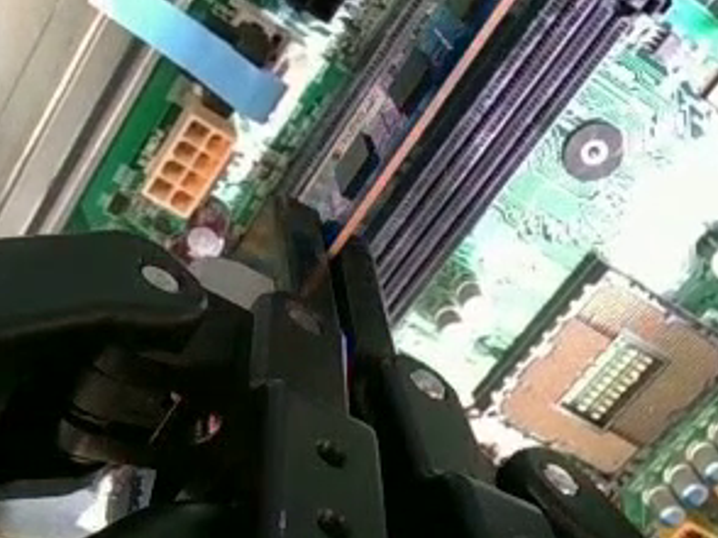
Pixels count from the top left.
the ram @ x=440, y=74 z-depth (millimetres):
178
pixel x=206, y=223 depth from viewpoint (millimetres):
179
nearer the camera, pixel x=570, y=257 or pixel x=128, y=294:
pixel x=128, y=294
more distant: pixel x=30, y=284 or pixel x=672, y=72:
pixel x=672, y=72
